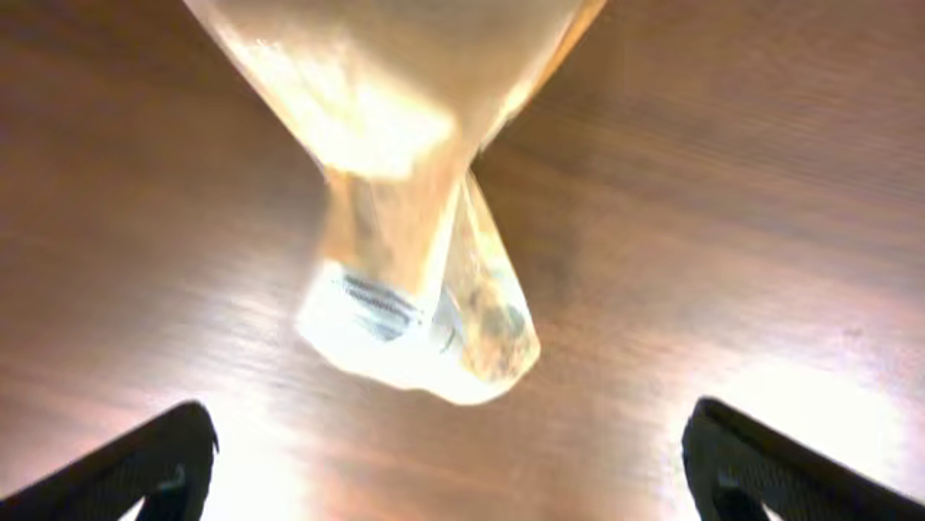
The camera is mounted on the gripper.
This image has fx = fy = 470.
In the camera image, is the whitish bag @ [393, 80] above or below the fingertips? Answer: above
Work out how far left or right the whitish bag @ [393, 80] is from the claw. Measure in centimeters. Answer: left by 1.9 cm
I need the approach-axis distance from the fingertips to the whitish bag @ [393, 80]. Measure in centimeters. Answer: 7.1 cm
